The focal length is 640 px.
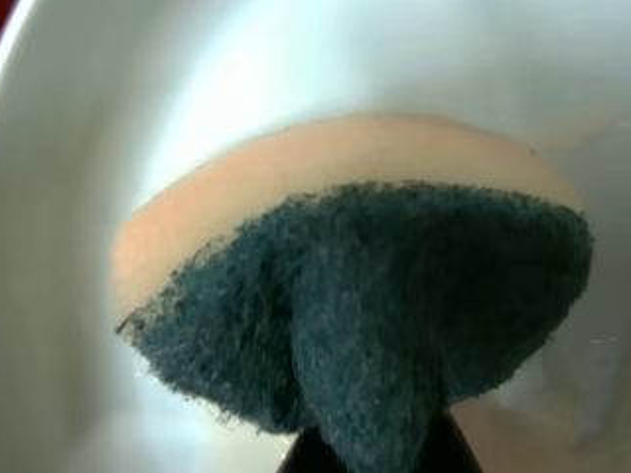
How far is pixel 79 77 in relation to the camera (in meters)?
0.084

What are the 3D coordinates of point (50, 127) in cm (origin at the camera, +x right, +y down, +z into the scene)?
(-3.4, -1.4, 8.5)

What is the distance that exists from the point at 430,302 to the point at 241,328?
24 mm

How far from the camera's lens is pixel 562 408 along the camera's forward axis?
3.86 inches

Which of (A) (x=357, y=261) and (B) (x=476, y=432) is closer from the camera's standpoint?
(A) (x=357, y=261)

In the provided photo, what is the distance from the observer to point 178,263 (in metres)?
0.084

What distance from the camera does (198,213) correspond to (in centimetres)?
8.6

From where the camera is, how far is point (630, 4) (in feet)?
0.270

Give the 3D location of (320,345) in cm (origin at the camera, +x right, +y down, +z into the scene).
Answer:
(0.1, 1.3, 8.0)

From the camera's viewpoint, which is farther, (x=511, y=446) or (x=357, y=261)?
(x=511, y=446)

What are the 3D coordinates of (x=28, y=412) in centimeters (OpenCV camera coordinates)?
(-3.9, 2.4, 9.4)

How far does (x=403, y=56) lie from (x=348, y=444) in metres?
0.051

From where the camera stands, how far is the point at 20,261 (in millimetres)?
89

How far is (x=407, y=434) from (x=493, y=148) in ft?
0.129

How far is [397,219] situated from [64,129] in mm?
45

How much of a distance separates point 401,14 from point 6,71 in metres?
0.050

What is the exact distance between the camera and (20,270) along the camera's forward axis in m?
0.089

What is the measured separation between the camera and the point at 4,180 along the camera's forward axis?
0.278 ft

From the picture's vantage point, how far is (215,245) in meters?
0.082
